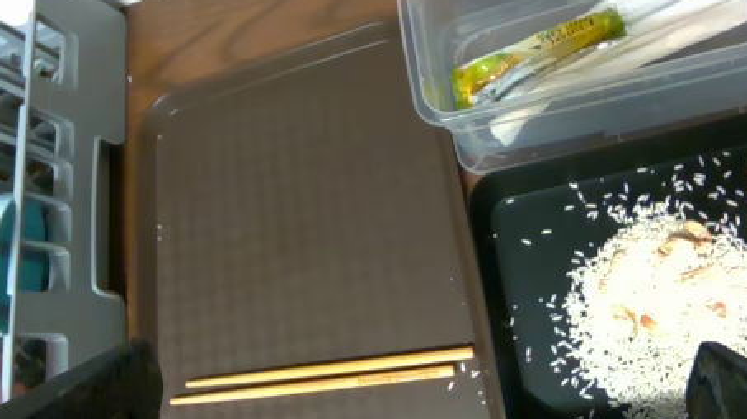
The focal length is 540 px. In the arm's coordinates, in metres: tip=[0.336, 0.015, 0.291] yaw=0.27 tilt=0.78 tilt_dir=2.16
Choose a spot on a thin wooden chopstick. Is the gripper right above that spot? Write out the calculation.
Thin wooden chopstick: at (419, 358)
Spot straight below the gripper: (545, 367)
Offset right in the picture ≈ -0.089 m
Offset up in the picture ≈ 0.005 m
Picture right, in the arm's axes = (cos(yaw), sin(yaw)) = (cos(0.27), sin(0.27)) = (0.964, 0.267)
Picture up, in the arm's axes = (-sin(yaw), cos(yaw)) = (-0.267, 0.964)
Move = offset right × picture right + offset up × picture up = -0.089 × (0.964, 0.267) + 0.005 × (-0.267, 0.964) = (-0.087, -0.019) m
New position = tip + move = (0.336, 0.015) + (-0.087, -0.019) = (0.249, -0.004) m
Length of the move = √((-0.087)² + (-0.019)²) = 0.089 m
Lined up (within 0.02 m)? 0.089 ≥ 0.02, so no
